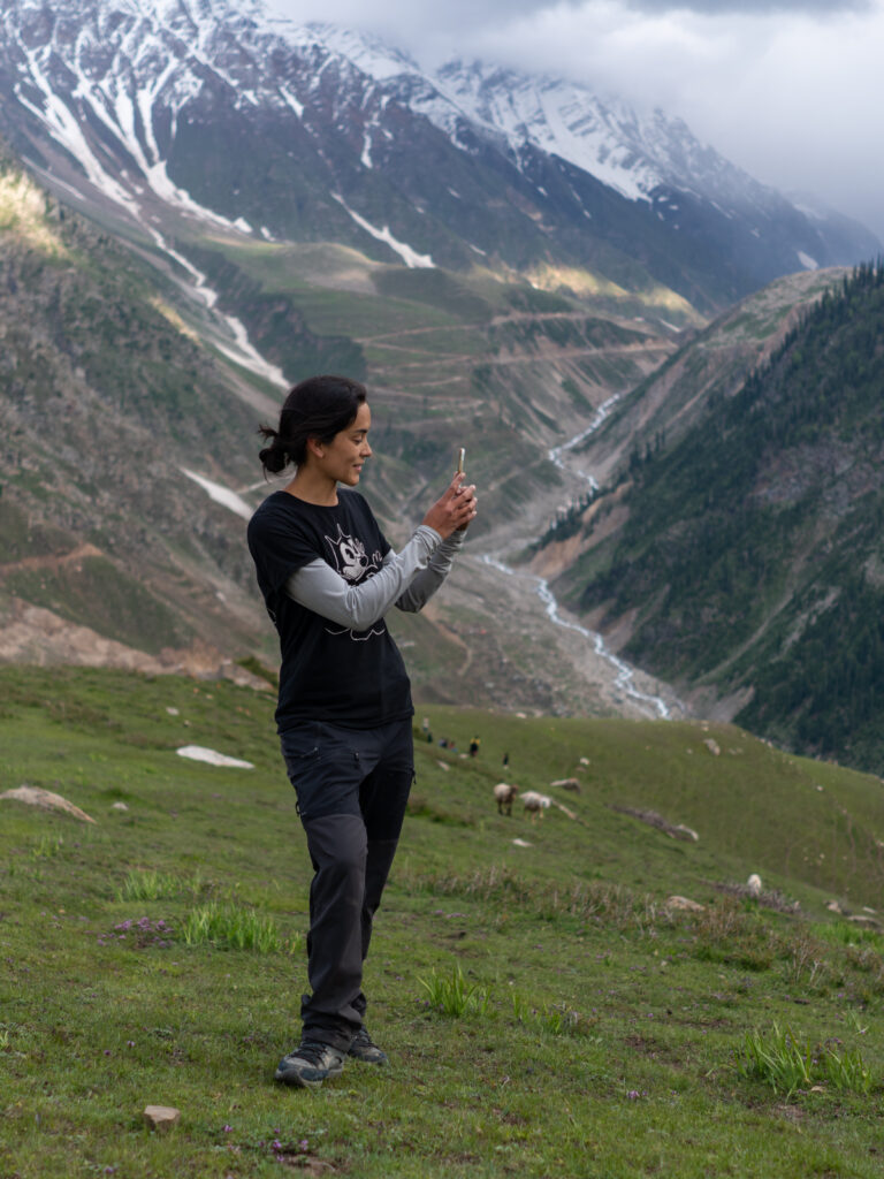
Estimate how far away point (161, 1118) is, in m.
5.848
